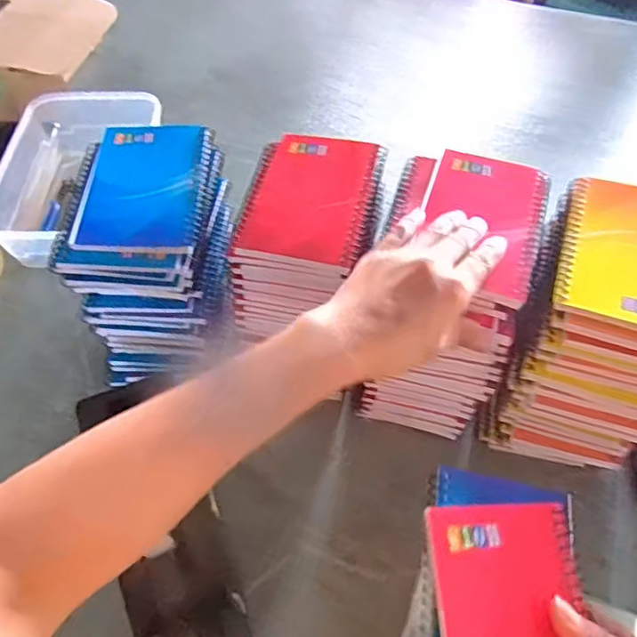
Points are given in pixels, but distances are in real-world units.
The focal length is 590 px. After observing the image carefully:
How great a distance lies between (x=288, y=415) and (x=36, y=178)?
1.775 ft

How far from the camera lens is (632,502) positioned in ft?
1.571

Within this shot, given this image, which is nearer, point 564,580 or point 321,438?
point 564,580

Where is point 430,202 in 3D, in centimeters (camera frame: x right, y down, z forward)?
(8.1, -8.4, 42.7)

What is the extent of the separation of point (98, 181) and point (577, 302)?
1.137 ft

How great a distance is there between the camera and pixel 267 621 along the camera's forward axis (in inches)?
17.50

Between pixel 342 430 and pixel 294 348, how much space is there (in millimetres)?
228

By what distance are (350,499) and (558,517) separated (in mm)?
207

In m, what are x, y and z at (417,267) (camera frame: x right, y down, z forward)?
(0.057, -0.029, 0.335)

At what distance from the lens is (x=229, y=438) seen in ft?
0.987

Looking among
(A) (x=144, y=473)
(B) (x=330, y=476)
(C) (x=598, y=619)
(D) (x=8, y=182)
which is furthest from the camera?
(D) (x=8, y=182)

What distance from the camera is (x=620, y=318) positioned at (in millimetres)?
364

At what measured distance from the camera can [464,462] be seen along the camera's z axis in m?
0.515

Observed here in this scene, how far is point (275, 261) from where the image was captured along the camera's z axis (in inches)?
16.21

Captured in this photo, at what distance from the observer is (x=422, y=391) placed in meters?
0.483

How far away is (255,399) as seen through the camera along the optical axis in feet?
1.000

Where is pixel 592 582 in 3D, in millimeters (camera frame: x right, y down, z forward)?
(217, 209, 464)

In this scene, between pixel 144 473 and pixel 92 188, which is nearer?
pixel 144 473

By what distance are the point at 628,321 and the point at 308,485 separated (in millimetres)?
282

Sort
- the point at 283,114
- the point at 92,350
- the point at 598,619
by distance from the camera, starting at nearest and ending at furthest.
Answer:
the point at 598,619
the point at 92,350
the point at 283,114

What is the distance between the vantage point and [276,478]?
1.639 feet

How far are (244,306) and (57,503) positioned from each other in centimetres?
21.7

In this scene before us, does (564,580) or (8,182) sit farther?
(8,182)
